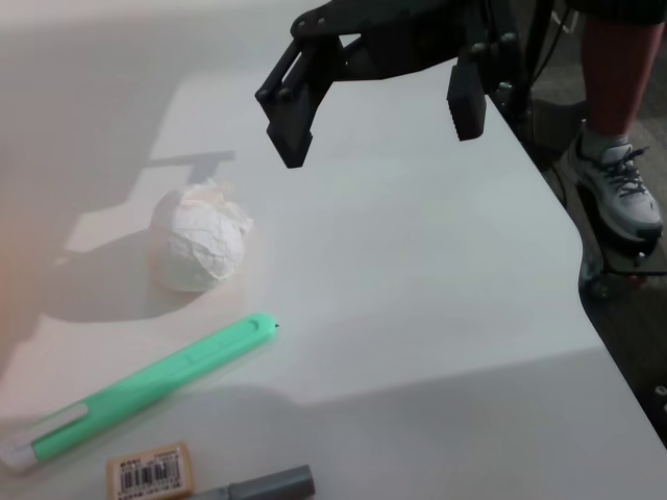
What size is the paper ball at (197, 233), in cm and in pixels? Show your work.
Actual span ~ 5.8 cm
Edge pixels: (183, 291), (211, 184)
Apparent span = sqrt((211 - 183)**2 + (291 - 184)**2) = 111 px
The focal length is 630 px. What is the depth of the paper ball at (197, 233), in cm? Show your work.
Distance from the camera = focal length * actual span / apparent span = 630 * 5.8 / 111 = 32.9 cm
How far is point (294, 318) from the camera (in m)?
0.324
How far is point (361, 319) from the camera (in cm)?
32.4
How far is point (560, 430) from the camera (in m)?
0.284
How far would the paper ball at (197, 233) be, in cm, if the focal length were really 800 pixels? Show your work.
Distance from the camera = focal length * actual span / apparent span = 800 * 5.8 / 111 = 41.8 cm
